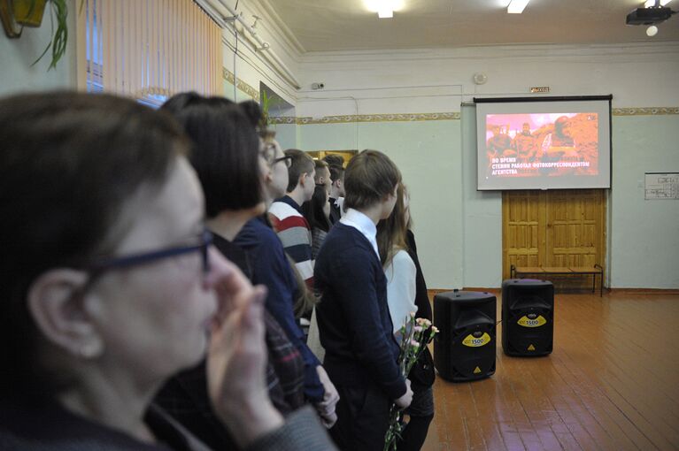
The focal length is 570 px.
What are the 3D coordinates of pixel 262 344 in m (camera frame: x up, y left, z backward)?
(-0.15, 0.10, -0.72)

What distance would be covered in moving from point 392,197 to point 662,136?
8.42 m

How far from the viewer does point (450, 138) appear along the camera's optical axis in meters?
9.30

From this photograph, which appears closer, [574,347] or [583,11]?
[574,347]

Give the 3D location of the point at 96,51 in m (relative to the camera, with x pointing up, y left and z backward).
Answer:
(1.03, 1.44, -3.35)

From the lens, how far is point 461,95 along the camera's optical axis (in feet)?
30.5

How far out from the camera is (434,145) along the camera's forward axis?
934 centimetres

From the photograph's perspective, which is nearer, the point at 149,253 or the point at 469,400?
the point at 149,253

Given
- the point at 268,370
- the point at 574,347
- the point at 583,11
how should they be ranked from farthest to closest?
1. the point at 583,11
2. the point at 574,347
3. the point at 268,370

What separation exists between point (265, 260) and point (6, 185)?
0.99 meters

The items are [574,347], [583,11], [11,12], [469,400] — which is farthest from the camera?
[583,11]

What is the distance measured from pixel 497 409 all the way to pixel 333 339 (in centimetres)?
250

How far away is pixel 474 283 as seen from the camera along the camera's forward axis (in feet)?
31.1

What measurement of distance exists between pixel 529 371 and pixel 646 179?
5.64 m

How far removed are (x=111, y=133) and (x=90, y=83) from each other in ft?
9.84

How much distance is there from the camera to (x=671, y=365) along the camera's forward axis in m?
5.13

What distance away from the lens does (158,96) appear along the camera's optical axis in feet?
13.3

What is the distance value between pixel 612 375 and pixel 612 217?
507cm

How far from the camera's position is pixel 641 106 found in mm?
9094

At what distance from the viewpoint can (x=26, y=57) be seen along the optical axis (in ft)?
8.87

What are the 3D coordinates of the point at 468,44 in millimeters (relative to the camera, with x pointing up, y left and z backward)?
(2914, -2080, -9125)

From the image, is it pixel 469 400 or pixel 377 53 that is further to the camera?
pixel 377 53

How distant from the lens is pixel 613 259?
9.30 metres
